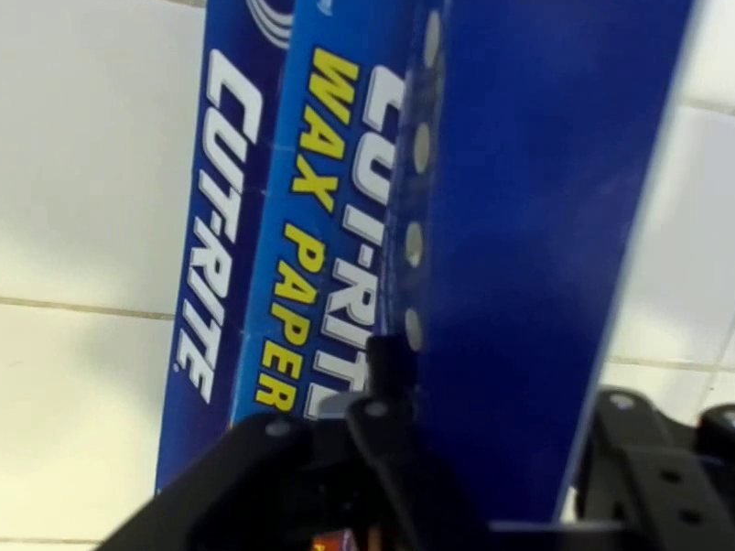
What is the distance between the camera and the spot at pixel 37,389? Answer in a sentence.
The spot at pixel 37,389 lies at roughly 10.0 inches from the camera.
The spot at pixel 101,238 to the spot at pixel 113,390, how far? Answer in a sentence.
The estimated distance from the spot at pixel 113,390 to the spot at pixel 101,238 is 2.5 inches.
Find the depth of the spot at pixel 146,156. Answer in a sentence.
The camera sees the spot at pixel 146,156 at a depth of 9.0 inches.
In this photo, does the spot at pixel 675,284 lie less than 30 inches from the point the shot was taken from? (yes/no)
yes
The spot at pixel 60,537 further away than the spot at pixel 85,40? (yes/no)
yes
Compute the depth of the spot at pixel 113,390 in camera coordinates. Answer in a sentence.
The estimated depth of the spot at pixel 113,390 from the camera is 10.3 inches.
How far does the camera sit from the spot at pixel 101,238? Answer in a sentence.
From the look of it, the spot at pixel 101,238 is 9.3 inches from the camera.
